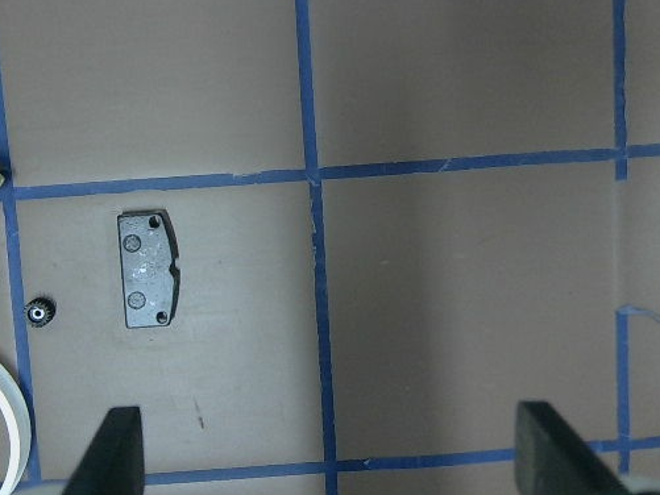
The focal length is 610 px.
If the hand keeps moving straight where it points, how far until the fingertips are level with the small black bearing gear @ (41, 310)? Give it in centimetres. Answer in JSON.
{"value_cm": 31.3}
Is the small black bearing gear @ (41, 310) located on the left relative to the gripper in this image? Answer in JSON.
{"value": true}
